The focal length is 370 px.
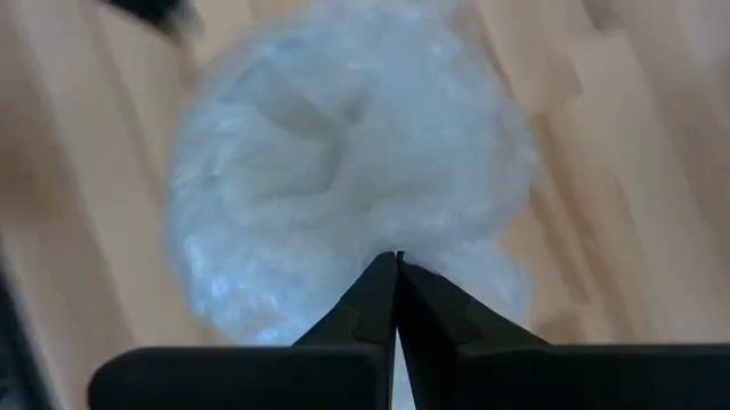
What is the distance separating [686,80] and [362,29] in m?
0.21

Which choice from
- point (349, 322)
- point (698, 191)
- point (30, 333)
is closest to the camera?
point (349, 322)

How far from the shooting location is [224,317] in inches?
8.40

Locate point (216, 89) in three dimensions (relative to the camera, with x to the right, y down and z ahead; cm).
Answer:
(-8.8, -6.9, 21.8)

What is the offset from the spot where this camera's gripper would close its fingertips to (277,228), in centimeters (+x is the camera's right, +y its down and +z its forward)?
(-6.2, -0.6, 10.8)

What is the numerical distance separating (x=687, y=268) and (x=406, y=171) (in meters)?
0.19

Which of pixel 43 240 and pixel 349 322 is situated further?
pixel 43 240

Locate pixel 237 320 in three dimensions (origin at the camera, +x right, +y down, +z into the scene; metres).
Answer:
(-0.074, 0.066, 0.213)

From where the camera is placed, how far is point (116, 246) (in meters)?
0.21

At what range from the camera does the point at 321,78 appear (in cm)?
22.2

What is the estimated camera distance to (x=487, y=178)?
0.23 meters

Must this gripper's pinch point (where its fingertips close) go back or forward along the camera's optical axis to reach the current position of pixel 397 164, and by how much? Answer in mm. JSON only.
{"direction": "forward", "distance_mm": 115}

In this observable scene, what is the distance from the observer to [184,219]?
213mm

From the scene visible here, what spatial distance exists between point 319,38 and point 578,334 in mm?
242

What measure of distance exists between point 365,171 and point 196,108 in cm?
10.6

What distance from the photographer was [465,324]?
0.209 ft

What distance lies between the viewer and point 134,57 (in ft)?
0.71

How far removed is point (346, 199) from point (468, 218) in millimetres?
75

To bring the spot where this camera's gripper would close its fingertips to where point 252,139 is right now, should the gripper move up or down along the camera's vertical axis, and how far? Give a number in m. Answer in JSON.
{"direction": "up", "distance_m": 0.058}

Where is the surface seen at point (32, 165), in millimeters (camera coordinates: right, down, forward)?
(-191, -23, 210)

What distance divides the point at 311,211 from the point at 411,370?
0.14 meters

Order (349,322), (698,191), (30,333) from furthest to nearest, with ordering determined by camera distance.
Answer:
(698,191) → (30,333) → (349,322)

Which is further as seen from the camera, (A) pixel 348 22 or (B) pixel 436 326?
(A) pixel 348 22

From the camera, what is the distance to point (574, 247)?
23.1 centimetres

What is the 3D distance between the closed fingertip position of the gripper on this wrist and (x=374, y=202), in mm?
115

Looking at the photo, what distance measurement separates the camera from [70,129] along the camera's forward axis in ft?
0.69
